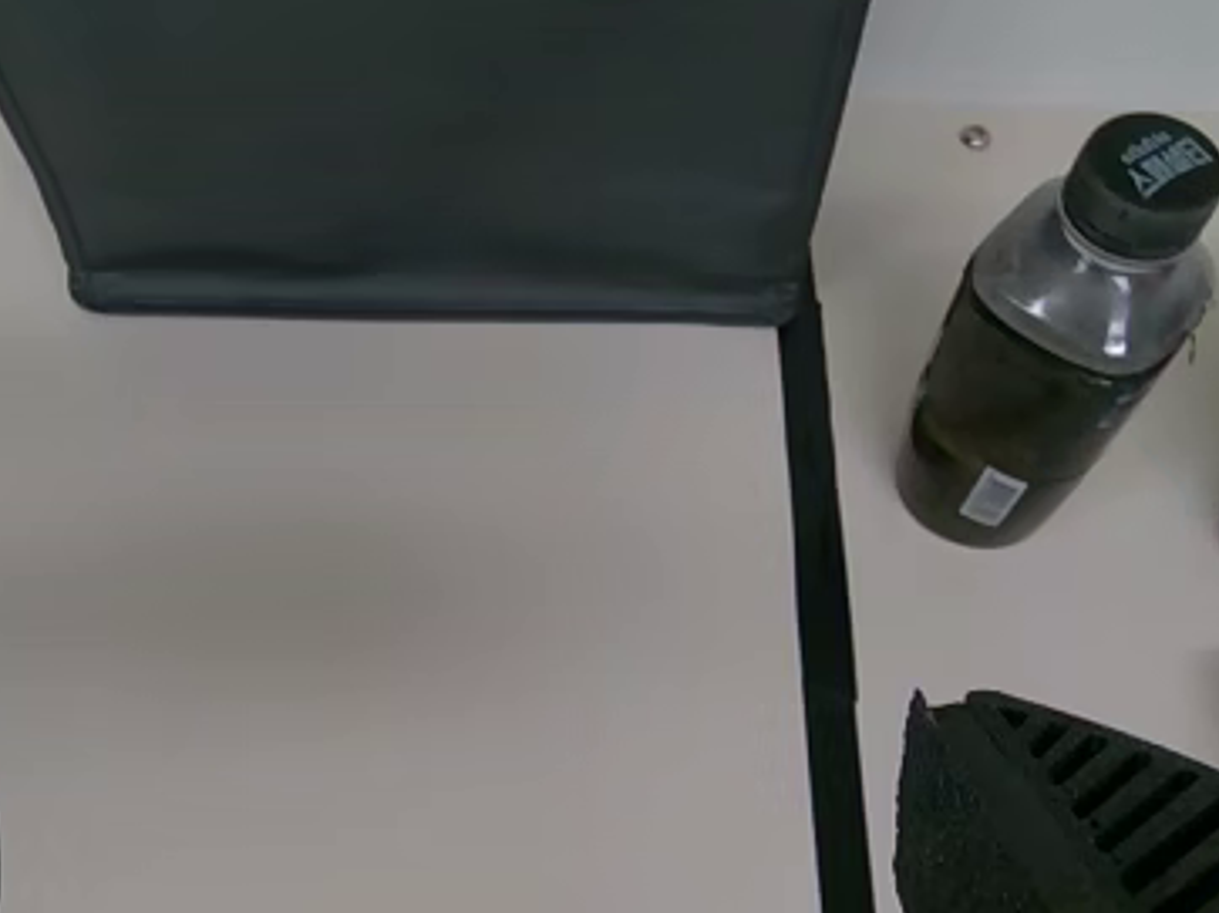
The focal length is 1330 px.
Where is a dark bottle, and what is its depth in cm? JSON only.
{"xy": [1082, 298], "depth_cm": 38.9}
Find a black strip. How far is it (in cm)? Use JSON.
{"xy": [819, 533], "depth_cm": 50.4}
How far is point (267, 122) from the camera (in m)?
0.463
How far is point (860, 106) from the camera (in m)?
0.601
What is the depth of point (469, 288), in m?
0.535
